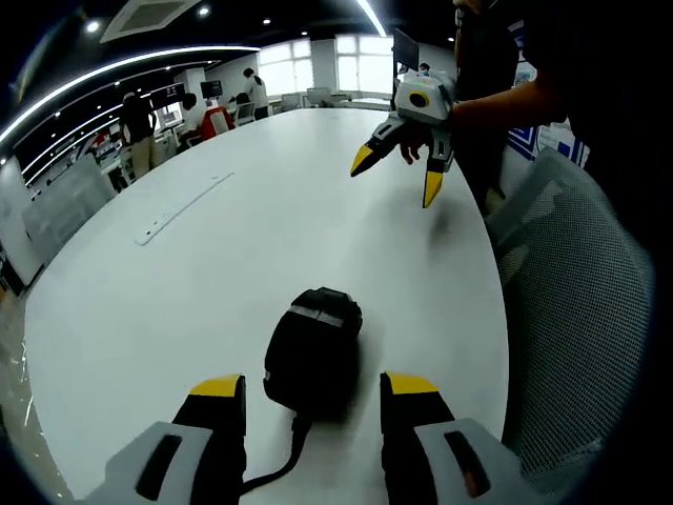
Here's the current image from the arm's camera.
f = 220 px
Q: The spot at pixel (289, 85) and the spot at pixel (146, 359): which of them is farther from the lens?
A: the spot at pixel (289, 85)
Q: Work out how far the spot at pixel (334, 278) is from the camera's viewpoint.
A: around 25.2 centimetres
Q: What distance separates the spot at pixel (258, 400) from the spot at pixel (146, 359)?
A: around 15.4 centimetres
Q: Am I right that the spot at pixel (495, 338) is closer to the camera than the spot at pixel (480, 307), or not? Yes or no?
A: yes
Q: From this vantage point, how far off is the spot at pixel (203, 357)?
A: around 19.1 centimetres
